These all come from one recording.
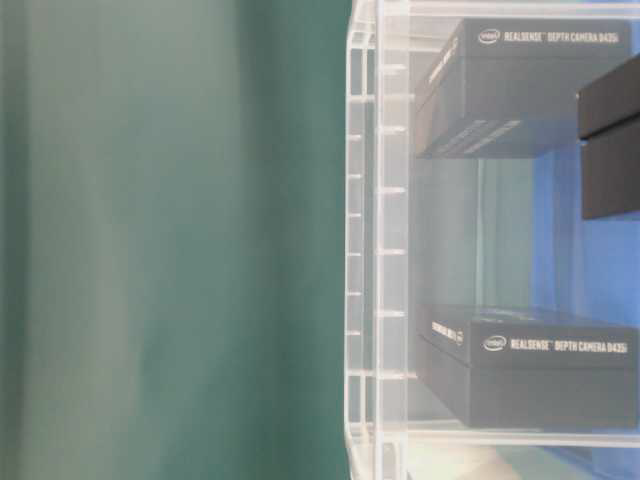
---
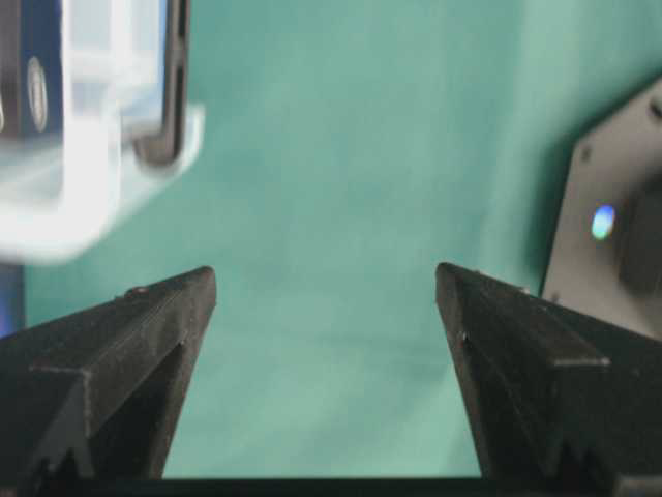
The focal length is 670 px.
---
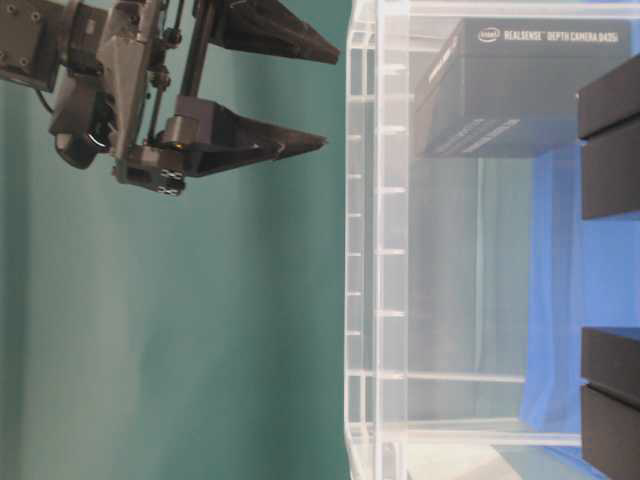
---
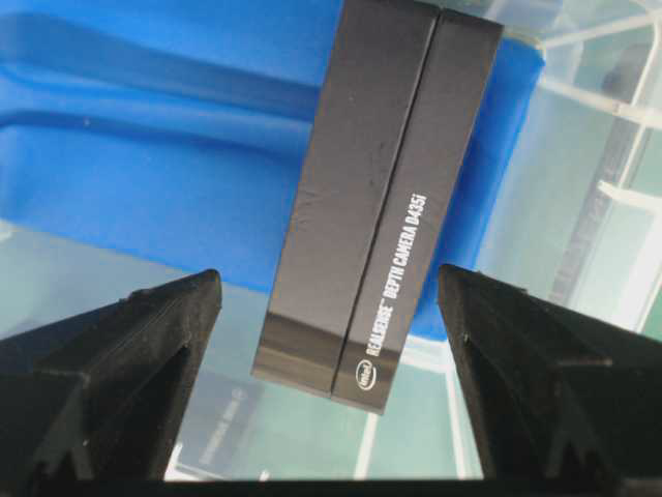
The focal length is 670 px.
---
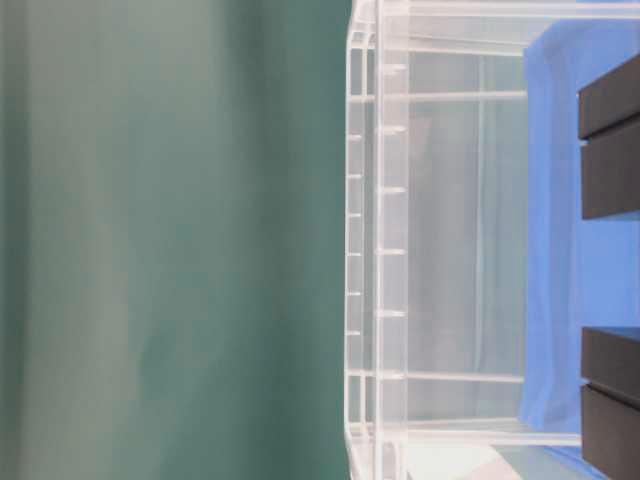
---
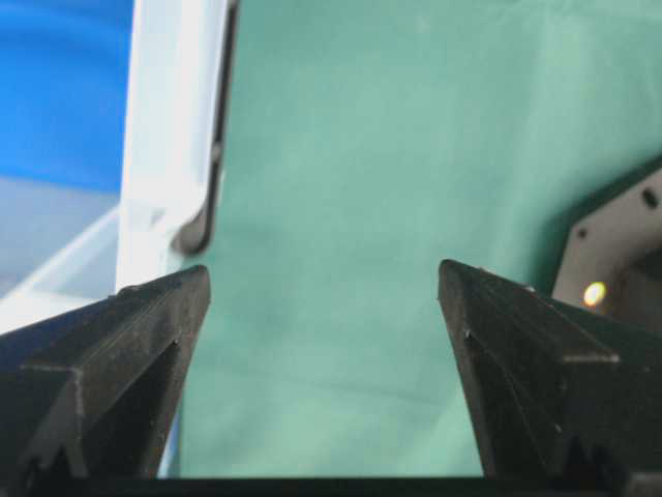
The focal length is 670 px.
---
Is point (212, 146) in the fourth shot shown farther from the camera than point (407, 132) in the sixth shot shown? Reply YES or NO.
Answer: NO
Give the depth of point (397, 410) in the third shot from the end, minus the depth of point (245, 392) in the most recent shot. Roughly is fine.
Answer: -94 millimetres
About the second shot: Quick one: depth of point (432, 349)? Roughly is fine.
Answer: 402 millimetres
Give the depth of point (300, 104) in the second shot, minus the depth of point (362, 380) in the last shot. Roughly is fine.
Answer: -60 millimetres
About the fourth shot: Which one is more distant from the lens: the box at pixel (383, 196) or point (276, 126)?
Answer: point (276, 126)
